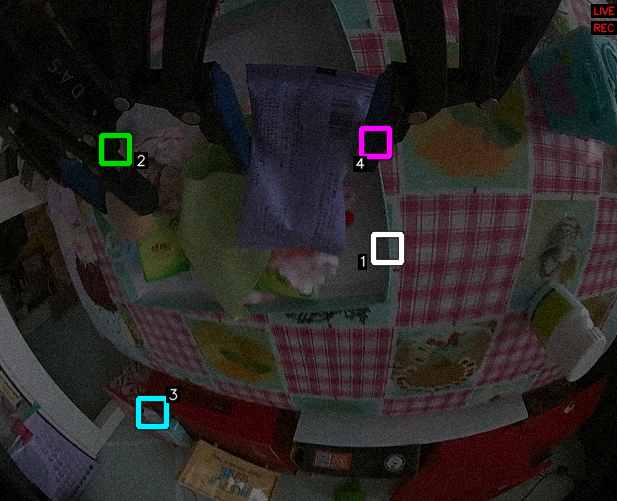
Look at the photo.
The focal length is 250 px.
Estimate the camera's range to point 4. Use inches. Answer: Looks like 3.4 inches.
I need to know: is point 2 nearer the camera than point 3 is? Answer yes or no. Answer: yes
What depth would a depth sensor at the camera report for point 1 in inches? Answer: Somewhere near 6.5 inches.
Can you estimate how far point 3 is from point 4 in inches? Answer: Estimated: 25.6 inches.
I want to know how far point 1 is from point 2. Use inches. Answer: Just about 6.8 inches.
